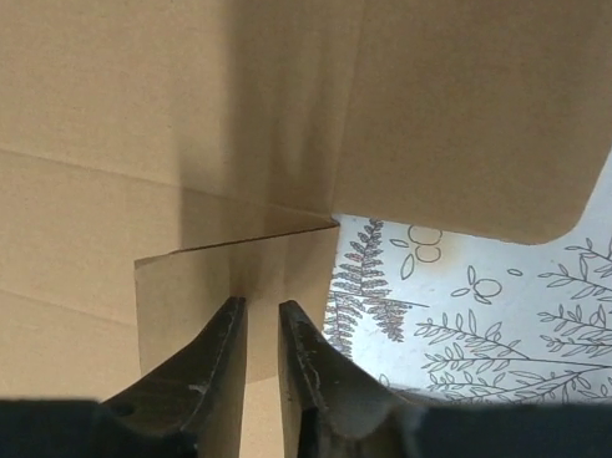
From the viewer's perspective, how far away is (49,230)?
177mm

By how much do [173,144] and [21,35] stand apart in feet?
0.17

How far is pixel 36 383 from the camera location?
21.8 cm

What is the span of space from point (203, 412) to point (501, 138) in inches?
3.92

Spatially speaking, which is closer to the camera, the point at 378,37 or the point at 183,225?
the point at 378,37

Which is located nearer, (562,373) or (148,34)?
(148,34)

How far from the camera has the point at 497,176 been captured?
0.14 meters

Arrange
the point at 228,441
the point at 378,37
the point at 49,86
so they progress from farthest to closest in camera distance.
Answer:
the point at 49,86, the point at 378,37, the point at 228,441

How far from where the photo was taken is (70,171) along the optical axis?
164mm

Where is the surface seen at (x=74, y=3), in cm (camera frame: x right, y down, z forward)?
(-6.1, -6.0, 13.8)

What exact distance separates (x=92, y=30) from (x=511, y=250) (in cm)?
12.7

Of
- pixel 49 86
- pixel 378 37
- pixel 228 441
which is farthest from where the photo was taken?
pixel 49 86

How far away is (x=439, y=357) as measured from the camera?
0.558 ft

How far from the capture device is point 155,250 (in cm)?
17.1

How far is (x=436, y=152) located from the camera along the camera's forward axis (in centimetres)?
13.9

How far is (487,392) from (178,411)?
5.12 inches

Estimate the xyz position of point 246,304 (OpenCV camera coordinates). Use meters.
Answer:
(-0.017, 0.021, 0.149)

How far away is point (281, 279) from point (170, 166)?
46mm

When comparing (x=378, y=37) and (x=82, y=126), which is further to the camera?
(x=82, y=126)

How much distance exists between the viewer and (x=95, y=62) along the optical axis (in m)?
0.14

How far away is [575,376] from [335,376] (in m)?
0.11

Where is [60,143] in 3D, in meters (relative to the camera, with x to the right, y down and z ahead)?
(-0.075, -0.026, 0.160)

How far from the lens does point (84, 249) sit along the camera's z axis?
17.8 centimetres
